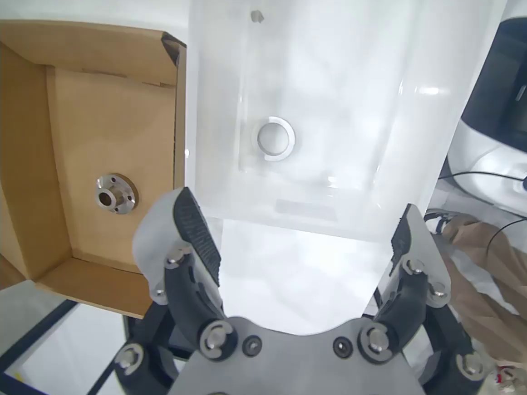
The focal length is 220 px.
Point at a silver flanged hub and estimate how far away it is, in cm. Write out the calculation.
Position in the image: (115, 192)
Endpoints: (95, 192), (138, 195)
Apparent span = √((138 − 95)² + (195 − 192)²) = 43 px
Real span ≈ 5.5 cm
Depth = focal length × real span / apparent span = 220 × 5.5 / 43 = 28.1 cm
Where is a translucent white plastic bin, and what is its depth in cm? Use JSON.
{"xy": [218, 90], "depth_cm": 22.9}
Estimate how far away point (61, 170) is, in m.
0.281
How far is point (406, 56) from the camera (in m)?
0.220
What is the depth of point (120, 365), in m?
0.063
